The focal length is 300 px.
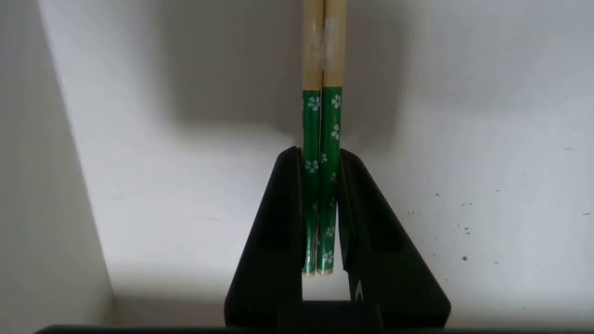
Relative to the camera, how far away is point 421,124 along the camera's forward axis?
13.6 centimetres

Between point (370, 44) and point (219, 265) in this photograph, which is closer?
point (370, 44)

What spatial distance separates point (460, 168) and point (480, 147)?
1.2 cm

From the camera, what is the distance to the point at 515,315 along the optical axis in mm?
185

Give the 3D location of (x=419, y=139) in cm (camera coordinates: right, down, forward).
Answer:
(5.6, -1.2, 13.9)

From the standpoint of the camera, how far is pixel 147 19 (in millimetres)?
122

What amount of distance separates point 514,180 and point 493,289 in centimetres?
7.2

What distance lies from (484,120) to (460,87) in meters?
0.019

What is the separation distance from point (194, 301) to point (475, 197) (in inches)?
6.79

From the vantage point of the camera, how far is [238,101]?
0.441 ft

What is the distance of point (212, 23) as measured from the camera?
0.121 meters

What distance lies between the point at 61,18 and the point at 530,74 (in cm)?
19.3

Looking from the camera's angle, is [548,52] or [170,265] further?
[170,265]

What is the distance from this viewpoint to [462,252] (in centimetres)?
16.4

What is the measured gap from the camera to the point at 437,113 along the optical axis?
0.437 ft

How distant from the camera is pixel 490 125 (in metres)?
0.134

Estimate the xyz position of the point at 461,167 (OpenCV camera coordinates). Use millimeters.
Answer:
(79, 1, 144)

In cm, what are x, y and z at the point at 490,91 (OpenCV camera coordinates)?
(8.2, -3.2, 12.8)

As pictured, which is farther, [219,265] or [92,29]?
[219,265]

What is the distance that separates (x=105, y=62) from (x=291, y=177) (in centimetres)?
9.7

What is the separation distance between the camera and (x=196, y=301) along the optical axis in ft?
0.621
